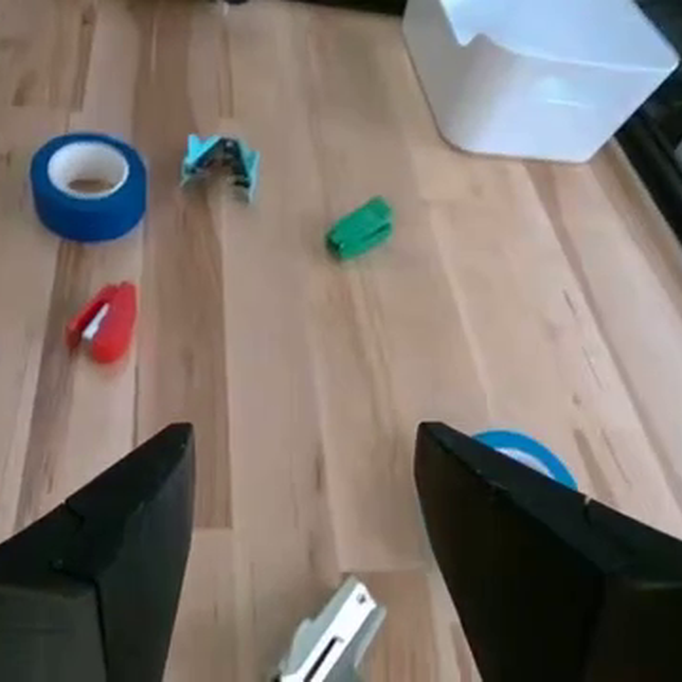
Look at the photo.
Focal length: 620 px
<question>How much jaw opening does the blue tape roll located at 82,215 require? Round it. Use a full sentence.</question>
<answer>The blue tape roll located at 82,215 has a width of 6 centimetres.</answer>
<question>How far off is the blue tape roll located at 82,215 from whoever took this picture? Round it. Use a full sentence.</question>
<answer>The distance from the camera to the blue tape roll located at 82,215 is 32 centimetres.</answer>
